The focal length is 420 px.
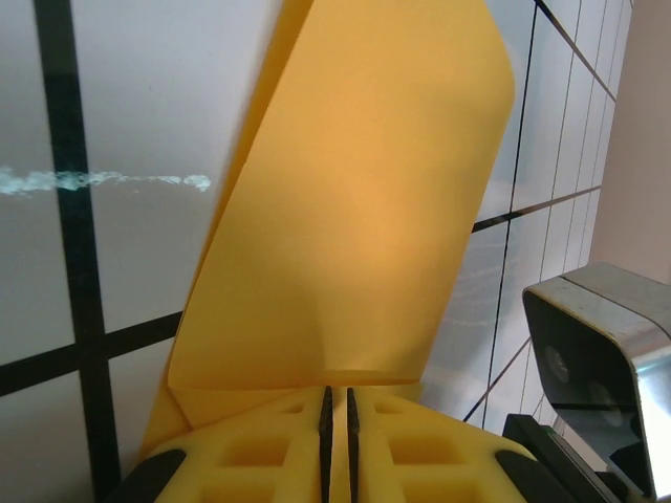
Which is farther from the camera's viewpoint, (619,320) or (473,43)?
(473,43)

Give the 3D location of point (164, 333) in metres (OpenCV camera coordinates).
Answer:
(-0.027, 0.013, 0.066)

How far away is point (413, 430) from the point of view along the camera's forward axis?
0.07 metres

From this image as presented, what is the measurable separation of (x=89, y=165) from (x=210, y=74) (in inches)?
0.93

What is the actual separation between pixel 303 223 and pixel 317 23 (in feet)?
0.12

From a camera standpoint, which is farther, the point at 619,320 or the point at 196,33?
the point at 619,320

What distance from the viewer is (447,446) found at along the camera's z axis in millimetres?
68

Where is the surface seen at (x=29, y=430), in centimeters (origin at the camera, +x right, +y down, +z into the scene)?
(-3.9, 2.3, 5.3)

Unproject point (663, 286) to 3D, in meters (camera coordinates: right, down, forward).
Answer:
(0.075, 0.007, 0.094)

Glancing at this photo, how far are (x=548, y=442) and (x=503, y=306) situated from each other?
102 millimetres

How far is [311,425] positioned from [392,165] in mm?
66

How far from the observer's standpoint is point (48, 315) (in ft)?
0.17

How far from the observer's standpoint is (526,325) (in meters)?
0.29

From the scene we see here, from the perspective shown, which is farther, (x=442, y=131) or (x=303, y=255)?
(x=442, y=131)

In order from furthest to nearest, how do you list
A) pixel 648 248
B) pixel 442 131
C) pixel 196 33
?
pixel 648 248, pixel 442 131, pixel 196 33

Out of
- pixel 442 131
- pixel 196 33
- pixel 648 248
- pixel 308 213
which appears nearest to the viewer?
pixel 196 33

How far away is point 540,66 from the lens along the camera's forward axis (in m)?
0.21

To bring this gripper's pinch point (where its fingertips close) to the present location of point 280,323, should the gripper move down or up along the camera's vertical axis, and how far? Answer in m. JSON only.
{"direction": "up", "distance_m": 0.020}

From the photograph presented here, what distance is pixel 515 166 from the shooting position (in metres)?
0.20

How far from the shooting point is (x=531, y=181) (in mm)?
234

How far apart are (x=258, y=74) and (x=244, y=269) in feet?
0.11

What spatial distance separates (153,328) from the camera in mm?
64

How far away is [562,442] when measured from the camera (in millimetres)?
140

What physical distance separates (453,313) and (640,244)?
0.53m

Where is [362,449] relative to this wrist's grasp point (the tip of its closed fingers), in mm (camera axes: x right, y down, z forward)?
(3, -4, -30)

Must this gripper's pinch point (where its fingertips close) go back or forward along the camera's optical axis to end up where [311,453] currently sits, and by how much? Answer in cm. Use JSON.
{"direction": "back", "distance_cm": 3.1}

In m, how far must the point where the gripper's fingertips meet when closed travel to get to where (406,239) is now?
0.05
